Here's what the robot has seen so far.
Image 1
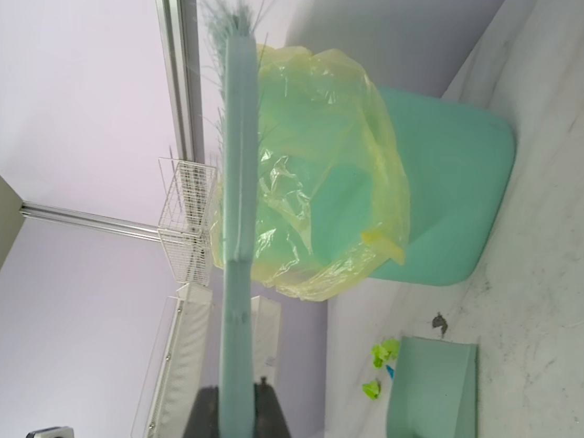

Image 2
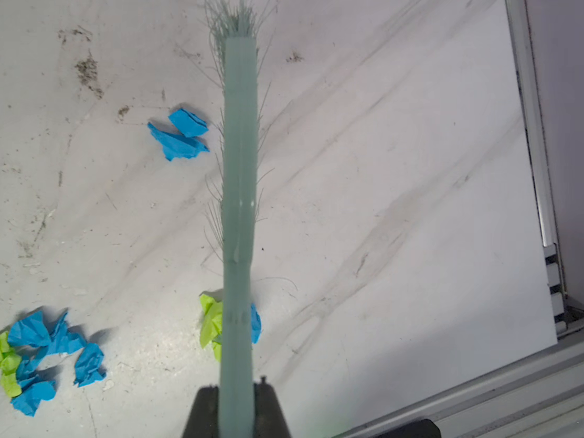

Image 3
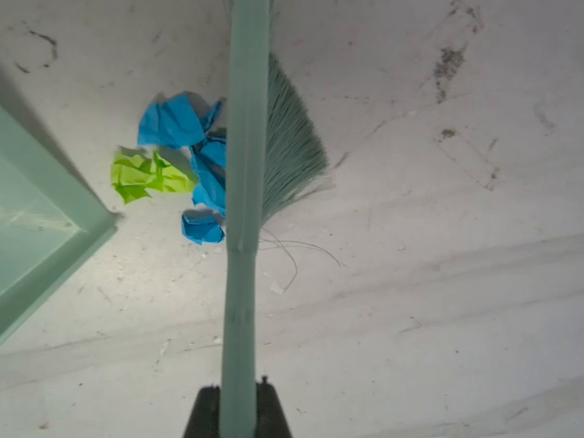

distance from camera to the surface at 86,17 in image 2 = 225 millimeters.
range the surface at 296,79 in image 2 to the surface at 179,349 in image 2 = 221 millimeters.
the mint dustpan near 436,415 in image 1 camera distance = 428 millimeters.
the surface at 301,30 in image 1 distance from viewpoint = 482 millimeters.
